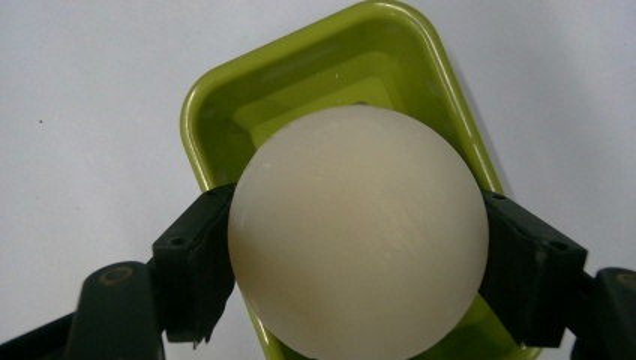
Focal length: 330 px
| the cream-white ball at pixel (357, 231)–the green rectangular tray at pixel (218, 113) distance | 7.8 cm |
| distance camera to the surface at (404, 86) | 12.5 cm |
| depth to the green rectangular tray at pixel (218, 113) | 12.2 cm |
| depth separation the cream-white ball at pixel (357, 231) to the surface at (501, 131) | 6.4 cm |
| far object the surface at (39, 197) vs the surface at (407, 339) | the surface at (39, 197) |
